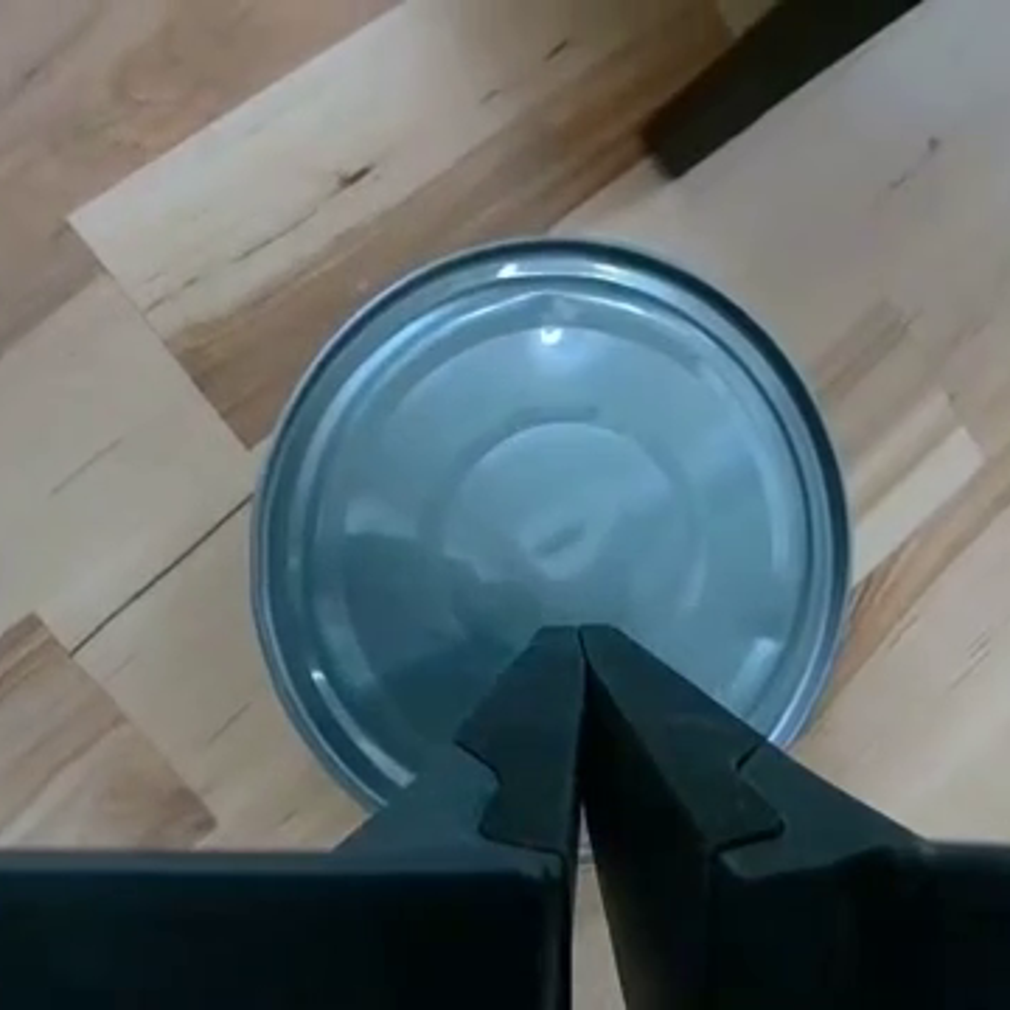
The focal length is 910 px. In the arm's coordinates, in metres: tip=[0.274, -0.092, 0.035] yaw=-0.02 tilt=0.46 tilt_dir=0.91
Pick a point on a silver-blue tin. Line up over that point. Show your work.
Silver-blue tin: at (548, 534)
Going straight down, the gripper lands at: (487, 631)
Offset right in the picture ≈ 0.004 m
Offset up in the picture ≈ 0.017 m
Picture right, in the arm's axes = (cos(yaw), sin(yaw)) = (cos(-0.02), sin(-0.02)) = (1.000, -0.020)
Picture up, in the arm's axes = (-sin(yaw), cos(yaw)) = (0.020, 1.000)
Move = offset right × picture right + offset up × picture up = 0.004 × (1.000, -0.020) + 0.017 × (0.020, 1.000) = (0.004, 0.017) m
Goal = tip + move = (0.274, -0.092) + (0.004, 0.017) = (0.278, -0.075) m
Length of the move = √(0.004² + 0.017²) = 0.017 m
Lined up before the move (within 0.02 m)? 0.017 < 0.02, so yes
